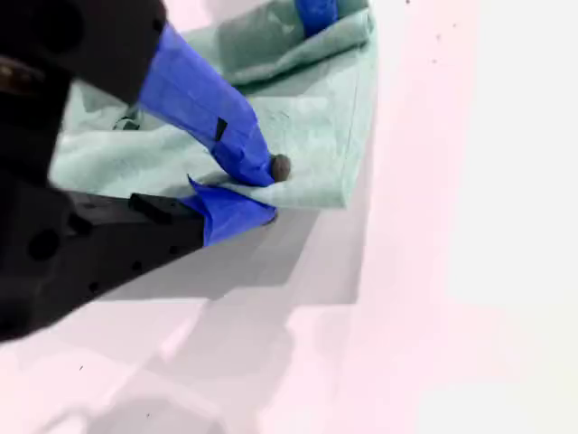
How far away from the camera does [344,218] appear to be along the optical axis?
0.192 metres

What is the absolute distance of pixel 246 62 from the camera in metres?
0.182
